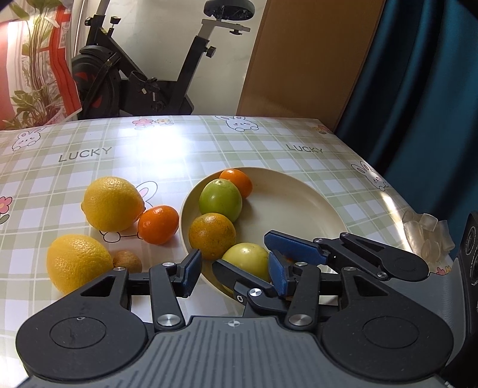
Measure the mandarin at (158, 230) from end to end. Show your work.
Actual size ~ 3.8 cm
Opposite edges: (158, 205), (158, 245)
Size in the image = 245 - 205 = 40 px
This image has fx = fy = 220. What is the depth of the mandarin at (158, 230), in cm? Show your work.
Depth = focal length * actual size / size in the image = 220 * 3.8 / 40 = 20.9 cm
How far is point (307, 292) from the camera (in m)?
0.074
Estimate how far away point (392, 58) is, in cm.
39.5
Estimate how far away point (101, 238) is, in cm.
20.2
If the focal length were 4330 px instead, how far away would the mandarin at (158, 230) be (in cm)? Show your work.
Depth = focal length * actual size / size in the image = 4330 * 3.8 / 40 = 411.4 cm
